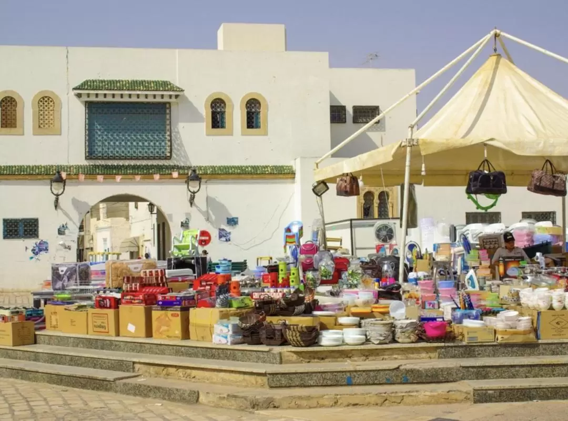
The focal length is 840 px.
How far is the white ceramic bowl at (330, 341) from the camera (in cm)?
900.8
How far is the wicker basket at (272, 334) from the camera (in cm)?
922.7
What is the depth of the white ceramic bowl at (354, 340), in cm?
896.1
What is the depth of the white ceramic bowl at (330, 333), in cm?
905.5
